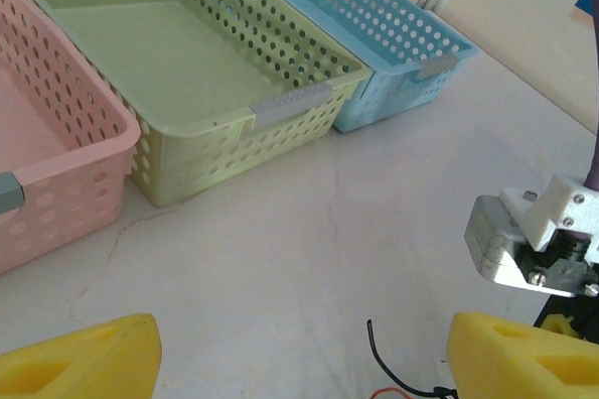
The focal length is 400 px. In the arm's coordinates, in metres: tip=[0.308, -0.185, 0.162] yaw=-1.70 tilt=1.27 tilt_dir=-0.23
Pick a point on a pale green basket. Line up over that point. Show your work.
Pale green basket: at (229, 78)
Spot straight below the gripper: below the picture
Gap right in the picture ≈ -0.037 m
Gap up in the picture ≈ 0.328 m
Picture right, in the arm's axes = (cos(yaw), sin(yaw)) = (cos(-1.70), sin(-1.70)) = (-0.129, -0.992)
Picture up, in the arm's axes = (-sin(yaw), cos(yaw)) = (0.992, -0.129)
Move = gap right × picture right + gap up × picture up = -0.037 × (-0.129, -0.992) + 0.328 × (0.992, -0.129) = (0.330, -0.006) m
Target = tip + move = (0.308, -0.185) + (0.330, -0.006) = (0.638, -0.191) m
Distance to move = √(0.330² + (-0.006)²) = 0.330 m
Lined up before the move (within 0.02 m)? 0.330 ≥ 0.02, so no
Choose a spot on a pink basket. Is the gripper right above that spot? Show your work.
Pink basket: at (56, 136)
Spot straight below the gripper: below the picture
Gap right in the picture ≈ -0.146 m
Gap up in the picture ≈ 0.189 m
Picture right, in the arm's axes = (cos(yaw), sin(yaw)) = (cos(-1.70), sin(-1.70)) = (-0.129, -0.992)
Picture up, in the arm's axes = (-sin(yaw), cos(yaw)) = (0.992, -0.129)
Move = gap right × picture right + gap up × picture up = -0.146 × (-0.129, -0.992) + 0.189 × (0.992, -0.129) = (0.206, 0.120) m
Target = tip + move = (0.308, -0.185) + (0.206, 0.120) = (0.514, -0.065) m
Distance to move = √(0.206² + 0.120²) = 0.238 m
Lined up (within 0.02 m)? 0.238 ≥ 0.02, so no
